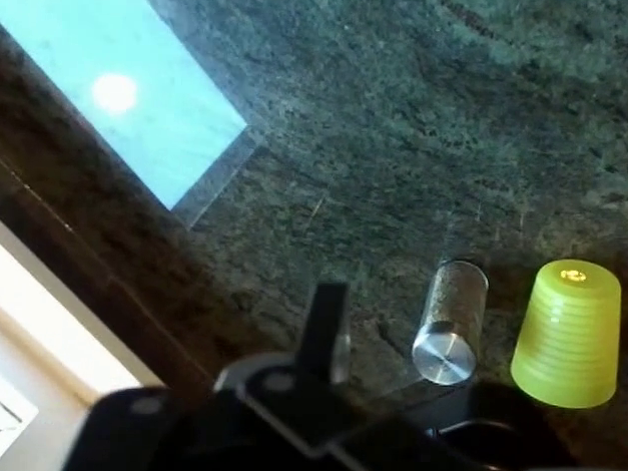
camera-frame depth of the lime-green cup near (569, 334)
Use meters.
0.479 meters
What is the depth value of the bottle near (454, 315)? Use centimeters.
48.8 centimeters
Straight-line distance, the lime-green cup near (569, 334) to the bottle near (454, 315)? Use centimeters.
7.9 centimeters
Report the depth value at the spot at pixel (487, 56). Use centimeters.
46.1 centimeters
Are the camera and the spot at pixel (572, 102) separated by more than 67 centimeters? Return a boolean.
false
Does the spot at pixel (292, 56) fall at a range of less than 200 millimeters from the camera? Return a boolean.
false
